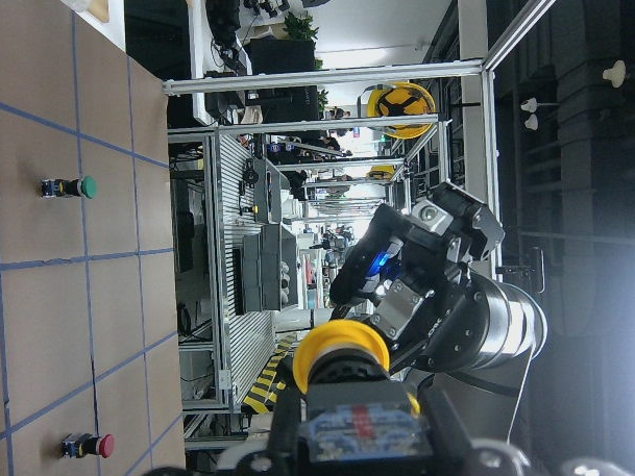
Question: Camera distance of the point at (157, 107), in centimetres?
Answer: 135.2

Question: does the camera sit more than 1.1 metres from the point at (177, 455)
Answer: Yes

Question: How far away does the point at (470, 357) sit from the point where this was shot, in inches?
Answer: 11.6

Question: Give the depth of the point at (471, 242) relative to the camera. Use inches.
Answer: 11.0

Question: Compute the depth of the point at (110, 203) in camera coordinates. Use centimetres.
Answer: 104.6

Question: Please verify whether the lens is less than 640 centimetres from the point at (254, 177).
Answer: Yes

